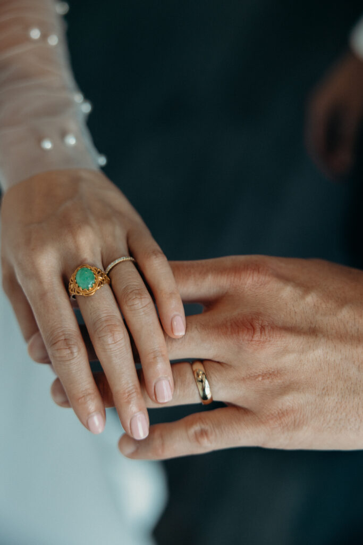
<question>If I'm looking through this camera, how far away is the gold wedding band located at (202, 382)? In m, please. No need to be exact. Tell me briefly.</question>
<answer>Around 0.29 metres.</answer>
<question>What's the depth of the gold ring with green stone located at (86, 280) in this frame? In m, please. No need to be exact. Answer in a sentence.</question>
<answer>It's roughly 0.27 metres from the lens.</answer>
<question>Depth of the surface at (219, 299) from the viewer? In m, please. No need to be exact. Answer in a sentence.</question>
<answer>It's about 0.30 metres away.</answer>
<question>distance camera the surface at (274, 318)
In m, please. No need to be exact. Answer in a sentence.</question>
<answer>Its depth is about 0.29 metres.</answer>
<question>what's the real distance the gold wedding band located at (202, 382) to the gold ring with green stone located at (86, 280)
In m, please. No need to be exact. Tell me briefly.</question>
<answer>Around 0.07 metres.</answer>
